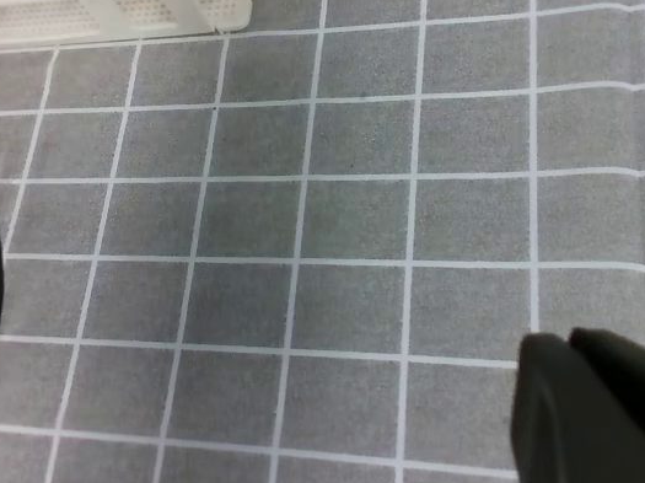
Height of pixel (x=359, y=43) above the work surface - 0.0 inches
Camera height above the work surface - 11.0 inches
